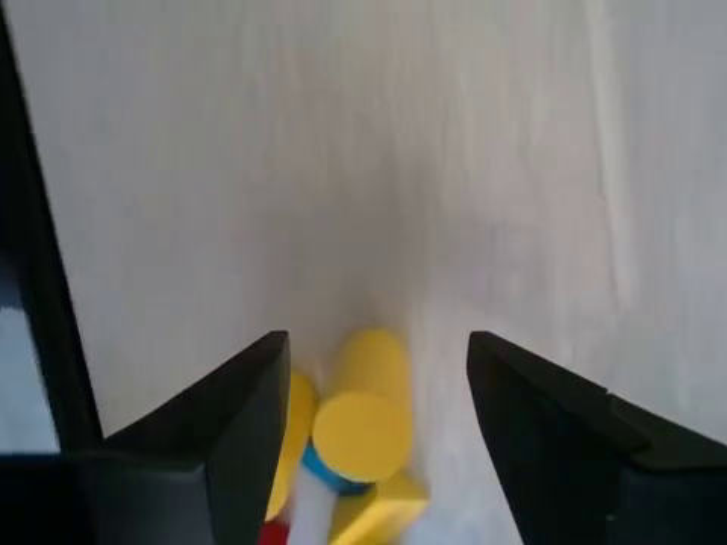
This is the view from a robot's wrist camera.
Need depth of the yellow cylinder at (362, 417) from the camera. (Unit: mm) 151 millimetres
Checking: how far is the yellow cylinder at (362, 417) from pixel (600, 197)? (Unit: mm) 122 millimetres
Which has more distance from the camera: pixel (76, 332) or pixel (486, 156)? Pixel (76, 332)
